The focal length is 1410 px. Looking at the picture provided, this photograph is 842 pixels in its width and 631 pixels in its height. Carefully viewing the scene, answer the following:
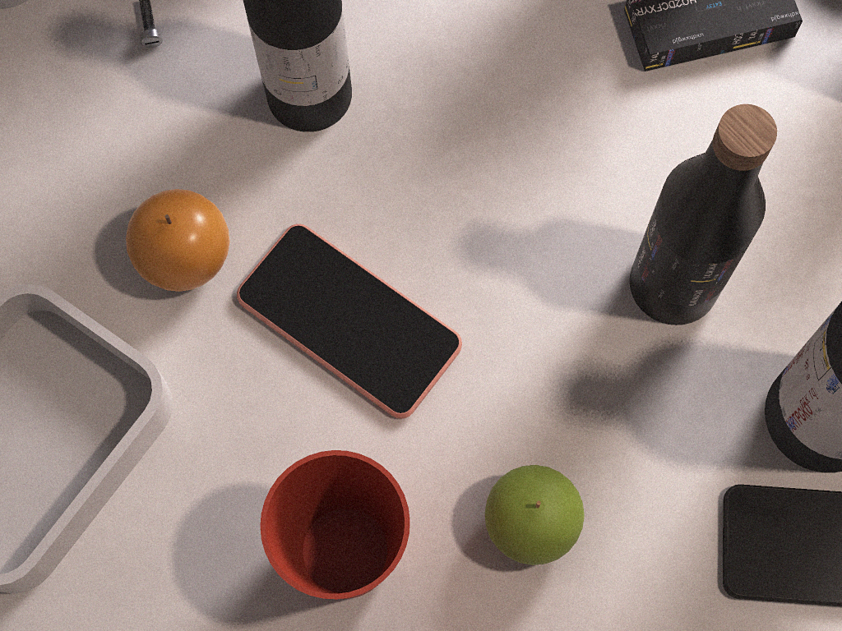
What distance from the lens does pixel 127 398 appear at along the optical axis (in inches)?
36.04

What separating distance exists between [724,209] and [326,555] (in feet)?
1.069

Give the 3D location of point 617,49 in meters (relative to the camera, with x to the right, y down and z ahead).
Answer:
(0.139, -0.188, 0.997)

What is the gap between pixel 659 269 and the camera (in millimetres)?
861

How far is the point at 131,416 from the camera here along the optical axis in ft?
2.991

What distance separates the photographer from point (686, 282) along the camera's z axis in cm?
85.5

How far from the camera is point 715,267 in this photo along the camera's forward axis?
0.829m

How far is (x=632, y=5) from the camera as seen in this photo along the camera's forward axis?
0.982 meters

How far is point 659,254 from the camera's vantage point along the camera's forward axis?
2.779 feet

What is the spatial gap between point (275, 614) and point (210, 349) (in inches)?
7.05

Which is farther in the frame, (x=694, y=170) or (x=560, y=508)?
(x=560, y=508)

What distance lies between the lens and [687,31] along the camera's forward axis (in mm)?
975

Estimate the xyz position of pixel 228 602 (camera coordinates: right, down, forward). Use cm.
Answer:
(-12.0, 17.9, 87.7)

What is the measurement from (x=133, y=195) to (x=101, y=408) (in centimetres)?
15.2

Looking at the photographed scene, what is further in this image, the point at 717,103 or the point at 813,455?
the point at 717,103

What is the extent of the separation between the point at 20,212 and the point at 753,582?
0.542 meters

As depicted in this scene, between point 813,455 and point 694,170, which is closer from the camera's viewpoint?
point 694,170
